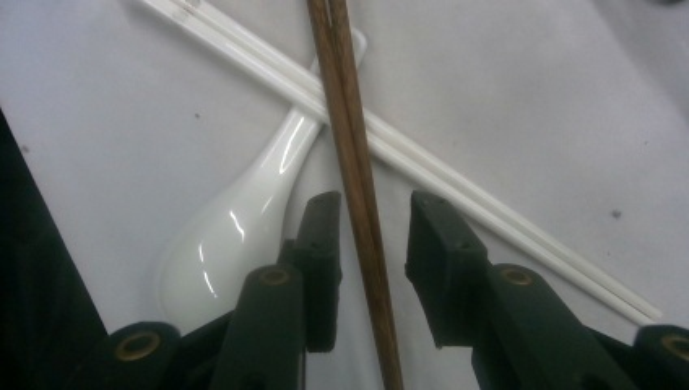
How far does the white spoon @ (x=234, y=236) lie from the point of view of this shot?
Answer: I'd say 13.1 centimeters.
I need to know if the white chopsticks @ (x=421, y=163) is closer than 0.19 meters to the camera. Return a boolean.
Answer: True
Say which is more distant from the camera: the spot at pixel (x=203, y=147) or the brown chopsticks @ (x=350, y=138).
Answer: I'd go with the spot at pixel (x=203, y=147).
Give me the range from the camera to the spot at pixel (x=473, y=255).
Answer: The depth is 7.2 centimeters.
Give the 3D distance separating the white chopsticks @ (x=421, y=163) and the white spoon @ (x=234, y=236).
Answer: Around 7.8 centimeters, point to point.
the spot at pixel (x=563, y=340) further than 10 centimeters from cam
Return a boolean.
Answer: False
